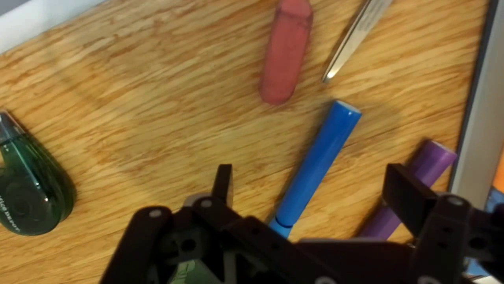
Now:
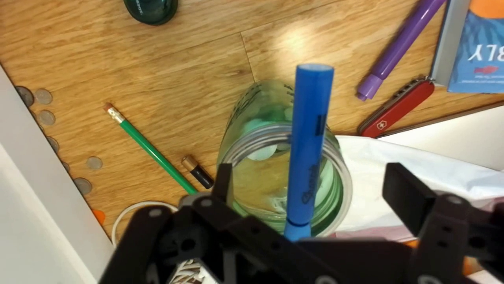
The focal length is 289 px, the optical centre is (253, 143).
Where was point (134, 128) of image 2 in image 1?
out of view
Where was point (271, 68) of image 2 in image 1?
hidden
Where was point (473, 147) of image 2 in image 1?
out of view
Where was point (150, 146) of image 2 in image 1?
out of view
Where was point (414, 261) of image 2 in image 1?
on the gripper
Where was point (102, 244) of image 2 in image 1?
out of view
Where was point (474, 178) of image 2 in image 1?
out of view
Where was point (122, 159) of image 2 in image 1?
out of view
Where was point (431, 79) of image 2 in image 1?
hidden
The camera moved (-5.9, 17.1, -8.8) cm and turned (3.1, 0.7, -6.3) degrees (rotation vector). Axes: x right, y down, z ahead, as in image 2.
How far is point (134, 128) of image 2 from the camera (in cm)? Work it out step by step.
Same point in image 1: out of view, so can't triangulate
Depth ~ 33.8 cm
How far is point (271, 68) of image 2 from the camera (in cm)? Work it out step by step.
Same point in image 1: hidden, so can't triangulate
Depth ~ 31.4 cm
